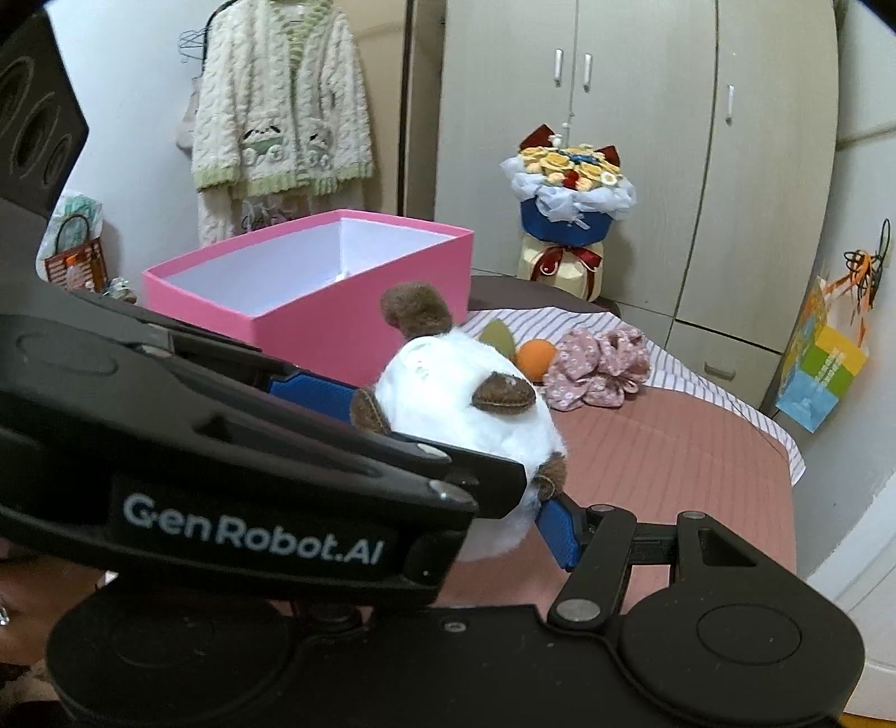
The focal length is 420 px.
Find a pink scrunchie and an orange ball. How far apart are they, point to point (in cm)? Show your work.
Pink scrunchie: at (605, 367), depth ≈ 34.2 cm
Orange ball: at (536, 355), depth ≈ 37.6 cm
Gap across the image ≈ 5.5 cm
Depth gap = 37.6 - 34.2 = 3.4 cm
Total distance = sqrt(gap across the image^2 + depth gap^2) = sqrt(5.5^2 + 3.4^2) = 6.5 cm
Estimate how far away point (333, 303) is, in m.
0.28
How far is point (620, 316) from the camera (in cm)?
104.6
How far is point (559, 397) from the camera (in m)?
0.35
